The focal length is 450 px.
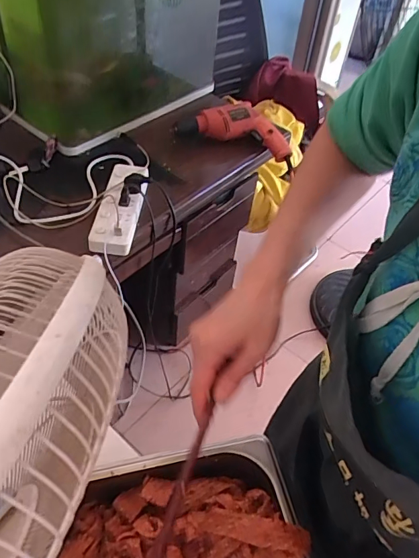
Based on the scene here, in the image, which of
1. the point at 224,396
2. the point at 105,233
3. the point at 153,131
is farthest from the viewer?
the point at 153,131

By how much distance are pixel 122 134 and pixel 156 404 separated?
0.800 meters

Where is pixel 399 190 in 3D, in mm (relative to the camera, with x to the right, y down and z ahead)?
(120, -56, 283)

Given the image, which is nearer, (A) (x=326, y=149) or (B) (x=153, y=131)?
(A) (x=326, y=149)

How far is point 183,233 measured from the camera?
102.9 centimetres

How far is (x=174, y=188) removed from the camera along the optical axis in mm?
900

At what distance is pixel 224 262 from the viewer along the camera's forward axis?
1.416 m

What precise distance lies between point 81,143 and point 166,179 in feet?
0.701

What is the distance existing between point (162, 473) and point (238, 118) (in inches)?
29.74

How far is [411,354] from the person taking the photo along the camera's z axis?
24.8 cm

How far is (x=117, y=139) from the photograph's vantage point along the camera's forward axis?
3.230ft

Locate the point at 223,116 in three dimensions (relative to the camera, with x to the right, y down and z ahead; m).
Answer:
(0.029, -0.348, 0.959)

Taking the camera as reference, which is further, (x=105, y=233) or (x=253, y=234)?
(x=253, y=234)

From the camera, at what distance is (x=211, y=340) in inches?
14.63

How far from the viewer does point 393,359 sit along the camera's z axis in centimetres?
26.2

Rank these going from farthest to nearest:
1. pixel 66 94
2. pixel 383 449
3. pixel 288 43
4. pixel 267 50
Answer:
pixel 288 43
pixel 267 50
pixel 66 94
pixel 383 449

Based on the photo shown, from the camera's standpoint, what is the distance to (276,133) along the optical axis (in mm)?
1005

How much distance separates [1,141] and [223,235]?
57.7 cm

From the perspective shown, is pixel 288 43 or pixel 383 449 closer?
pixel 383 449

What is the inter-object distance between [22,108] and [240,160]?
0.539 metres

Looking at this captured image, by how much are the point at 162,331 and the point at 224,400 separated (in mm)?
975

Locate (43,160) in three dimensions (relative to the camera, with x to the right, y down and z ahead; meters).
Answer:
(-0.337, -0.240, 0.907)

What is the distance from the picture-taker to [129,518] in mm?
462
